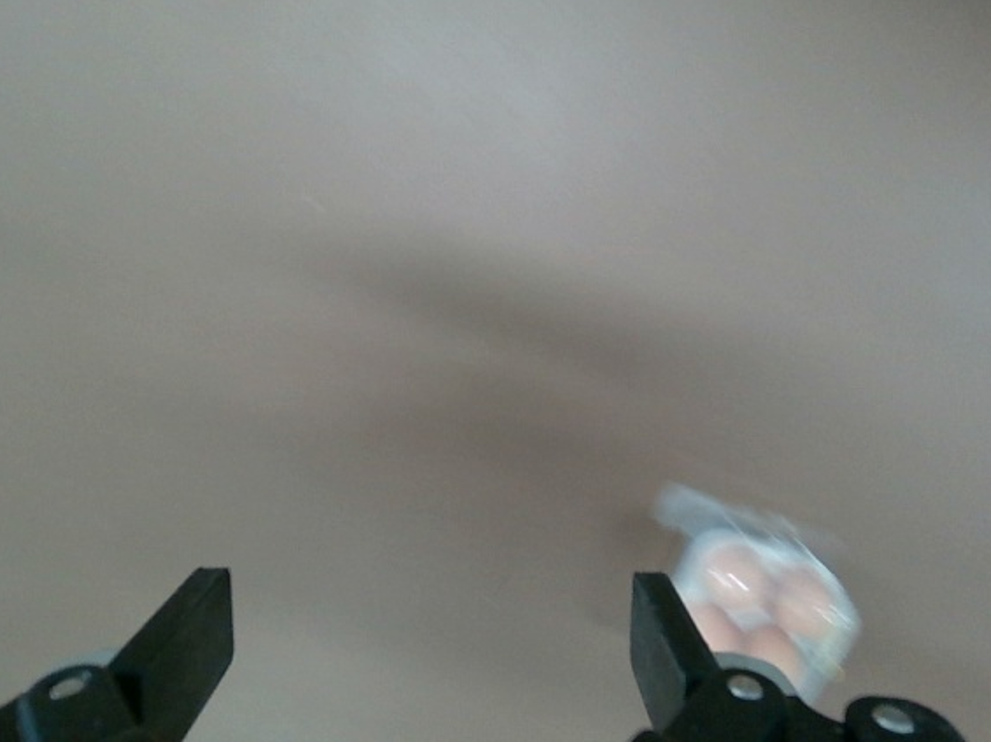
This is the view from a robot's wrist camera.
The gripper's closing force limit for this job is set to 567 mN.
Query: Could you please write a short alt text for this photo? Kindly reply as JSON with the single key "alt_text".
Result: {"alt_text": "Two black gripper fingers above a plain beige surface, with a clear plastic package of round, pinkish-brown items near the right finger"}
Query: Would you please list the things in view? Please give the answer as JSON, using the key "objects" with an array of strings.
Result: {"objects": ["left black gripper finger", "right black gripper finger", "clear plastic package of round pinkish-brown items", "plain beige surface"]}
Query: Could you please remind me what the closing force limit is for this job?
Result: The closing force limit is 567 mN.
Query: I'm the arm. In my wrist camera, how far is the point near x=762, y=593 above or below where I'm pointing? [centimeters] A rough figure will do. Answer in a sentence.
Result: In the wrist view, the vertical jog that puts the tool tip in line with the point near x=762, y=593 is 13 cm down.
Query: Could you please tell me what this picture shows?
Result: The picture shows a slightly blurry view of a plain beige surface with two black gripper fingers at the bottom and a clear-wrapped package of egg-like round items partly behind the right one.
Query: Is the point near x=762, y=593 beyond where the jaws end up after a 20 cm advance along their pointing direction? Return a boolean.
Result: true
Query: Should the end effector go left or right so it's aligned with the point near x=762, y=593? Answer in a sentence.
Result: To line up with the point near x=762, y=593, the gripper must shift right.
